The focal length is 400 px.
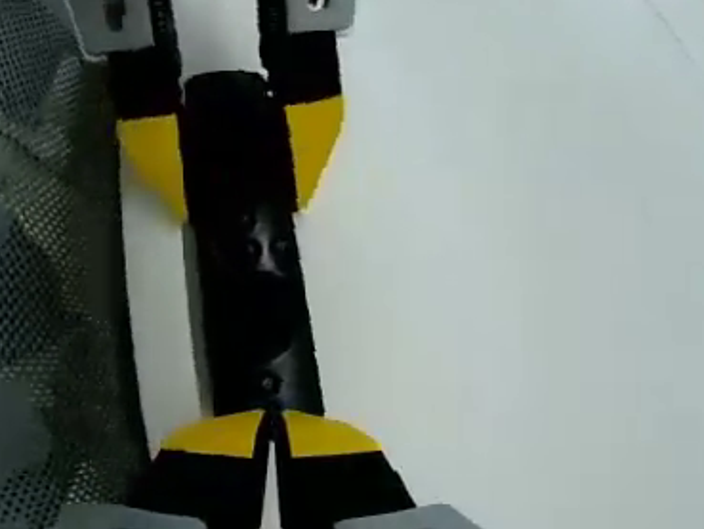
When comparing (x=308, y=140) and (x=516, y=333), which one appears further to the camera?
(x=516, y=333)

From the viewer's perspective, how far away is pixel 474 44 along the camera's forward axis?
0.209 m

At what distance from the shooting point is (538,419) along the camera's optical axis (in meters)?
0.158

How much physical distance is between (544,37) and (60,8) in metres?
0.309

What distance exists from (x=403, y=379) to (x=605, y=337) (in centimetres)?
11.5

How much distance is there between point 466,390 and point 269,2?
15.9 centimetres

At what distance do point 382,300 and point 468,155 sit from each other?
0.274 ft

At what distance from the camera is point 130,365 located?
13.9cm

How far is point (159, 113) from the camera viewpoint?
0.108 meters

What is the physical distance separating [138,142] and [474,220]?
14.0 cm

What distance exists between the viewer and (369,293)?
157 mm

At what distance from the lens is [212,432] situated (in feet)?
0.295

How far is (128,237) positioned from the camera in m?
0.142

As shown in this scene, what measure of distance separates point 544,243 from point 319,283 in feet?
0.365

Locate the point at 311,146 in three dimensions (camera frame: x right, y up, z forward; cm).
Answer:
(-1.3, 4.1, 13.4)

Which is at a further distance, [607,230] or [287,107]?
[607,230]

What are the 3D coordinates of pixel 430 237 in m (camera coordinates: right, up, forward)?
(0.033, 0.011, 0.168)

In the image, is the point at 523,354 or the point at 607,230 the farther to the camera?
the point at 607,230

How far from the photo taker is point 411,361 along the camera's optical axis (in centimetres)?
15.3

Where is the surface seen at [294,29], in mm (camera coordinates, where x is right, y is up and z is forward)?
(-15, 72, 107)

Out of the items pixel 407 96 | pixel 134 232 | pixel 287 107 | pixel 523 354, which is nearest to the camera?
pixel 287 107

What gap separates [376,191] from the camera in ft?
0.553

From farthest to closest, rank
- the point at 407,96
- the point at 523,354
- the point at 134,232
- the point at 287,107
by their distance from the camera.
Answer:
the point at 407,96, the point at 523,354, the point at 134,232, the point at 287,107
